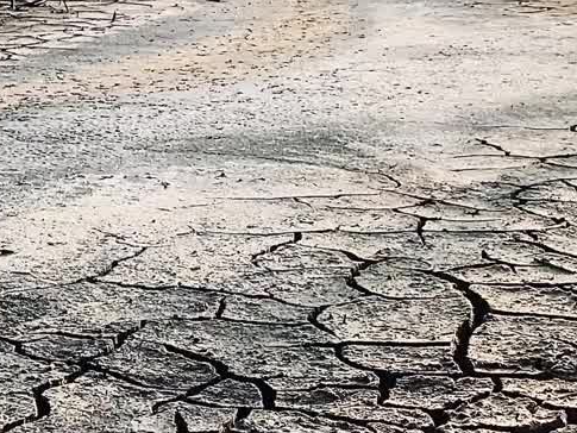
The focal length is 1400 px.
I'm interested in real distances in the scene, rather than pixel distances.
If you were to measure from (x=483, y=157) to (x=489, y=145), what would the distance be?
177 millimetres

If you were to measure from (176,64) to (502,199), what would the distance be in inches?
105

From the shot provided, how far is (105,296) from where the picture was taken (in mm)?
3319

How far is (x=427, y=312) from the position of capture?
328cm

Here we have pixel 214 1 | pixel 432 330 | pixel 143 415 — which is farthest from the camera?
pixel 214 1

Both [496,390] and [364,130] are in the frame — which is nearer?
[496,390]

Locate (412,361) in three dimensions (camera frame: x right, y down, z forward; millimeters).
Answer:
(260, 306, 2996)

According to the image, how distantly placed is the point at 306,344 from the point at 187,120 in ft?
7.59

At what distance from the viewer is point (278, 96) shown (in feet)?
18.9

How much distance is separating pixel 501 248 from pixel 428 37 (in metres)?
3.77

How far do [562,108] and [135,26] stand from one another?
2.98m

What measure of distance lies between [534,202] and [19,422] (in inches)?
79.3

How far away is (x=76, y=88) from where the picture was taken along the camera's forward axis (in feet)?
19.5

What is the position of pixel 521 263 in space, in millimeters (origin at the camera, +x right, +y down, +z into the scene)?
(587, 119, 3620)

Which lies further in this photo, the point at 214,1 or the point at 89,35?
the point at 214,1

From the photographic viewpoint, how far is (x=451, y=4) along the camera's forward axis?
8615 mm

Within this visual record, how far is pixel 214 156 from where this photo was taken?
4.70 metres

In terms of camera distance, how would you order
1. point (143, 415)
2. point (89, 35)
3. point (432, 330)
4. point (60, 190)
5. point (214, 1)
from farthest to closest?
point (214, 1), point (89, 35), point (60, 190), point (432, 330), point (143, 415)

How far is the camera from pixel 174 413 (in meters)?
2.70

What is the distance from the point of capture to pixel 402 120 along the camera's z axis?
17.4ft

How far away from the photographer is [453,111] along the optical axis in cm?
549

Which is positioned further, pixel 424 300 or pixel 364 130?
pixel 364 130

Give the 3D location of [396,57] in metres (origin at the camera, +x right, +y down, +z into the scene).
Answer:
(0.51, -0.75, 6.72)
